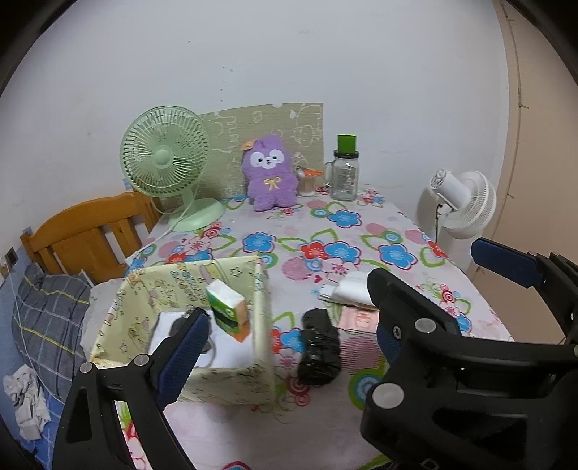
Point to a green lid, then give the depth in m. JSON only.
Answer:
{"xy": [346, 144], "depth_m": 0.531}

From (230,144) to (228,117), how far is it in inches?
3.49

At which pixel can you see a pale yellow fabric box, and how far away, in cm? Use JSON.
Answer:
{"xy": [173, 286], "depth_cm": 27.9}

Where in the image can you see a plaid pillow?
[47, 315]

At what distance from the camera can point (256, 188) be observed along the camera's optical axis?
57.1 centimetres

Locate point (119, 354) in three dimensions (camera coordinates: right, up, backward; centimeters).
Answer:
(-20.7, -12.2, -18.7)

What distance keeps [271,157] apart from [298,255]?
307 millimetres

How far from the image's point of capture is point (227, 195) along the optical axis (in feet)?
2.283

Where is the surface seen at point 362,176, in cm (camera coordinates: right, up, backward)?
(25.6, 27.1, -73.4)

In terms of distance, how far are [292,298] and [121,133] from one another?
2.356ft

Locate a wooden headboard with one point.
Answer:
(87, 235)

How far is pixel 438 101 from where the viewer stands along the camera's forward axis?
569mm

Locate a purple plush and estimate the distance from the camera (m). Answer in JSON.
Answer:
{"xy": [269, 174], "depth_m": 0.562}

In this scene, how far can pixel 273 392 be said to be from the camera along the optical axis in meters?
0.191

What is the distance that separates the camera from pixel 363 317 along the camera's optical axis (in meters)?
0.291

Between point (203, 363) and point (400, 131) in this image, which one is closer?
point (203, 363)

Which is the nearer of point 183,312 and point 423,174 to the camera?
point 183,312

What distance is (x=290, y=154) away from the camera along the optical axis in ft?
1.975

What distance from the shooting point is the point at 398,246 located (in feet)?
1.427

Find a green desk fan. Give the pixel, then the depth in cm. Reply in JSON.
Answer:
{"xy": [166, 163], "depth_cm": 38.9}

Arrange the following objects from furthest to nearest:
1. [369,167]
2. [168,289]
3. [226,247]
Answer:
[369,167] > [226,247] > [168,289]

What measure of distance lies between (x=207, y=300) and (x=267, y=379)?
0.166m

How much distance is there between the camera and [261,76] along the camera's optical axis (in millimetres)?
492
